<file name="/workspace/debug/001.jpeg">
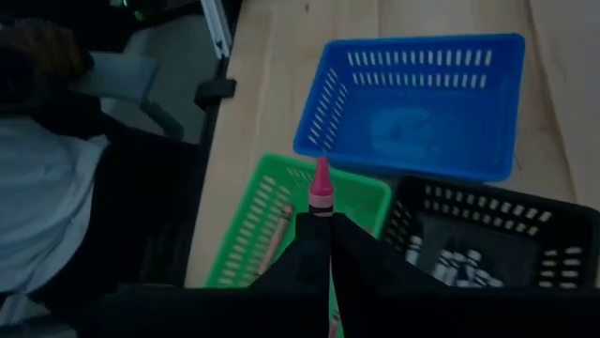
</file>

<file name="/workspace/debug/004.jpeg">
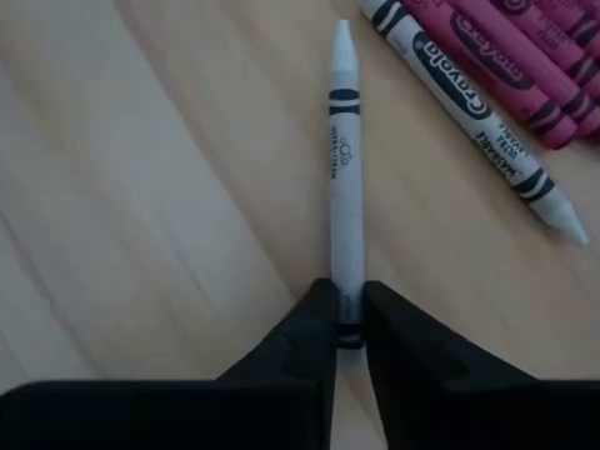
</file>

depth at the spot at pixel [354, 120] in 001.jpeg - 11.9 inches
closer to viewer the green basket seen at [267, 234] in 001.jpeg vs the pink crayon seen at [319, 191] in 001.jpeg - the pink crayon
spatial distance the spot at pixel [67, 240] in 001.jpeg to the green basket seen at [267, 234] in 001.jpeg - 19.9 inches
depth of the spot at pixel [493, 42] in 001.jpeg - 8.8 inches
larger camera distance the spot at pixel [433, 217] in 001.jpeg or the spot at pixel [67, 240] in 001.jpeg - the spot at pixel [67, 240] in 001.jpeg
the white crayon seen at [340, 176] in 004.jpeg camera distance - 4.1 inches
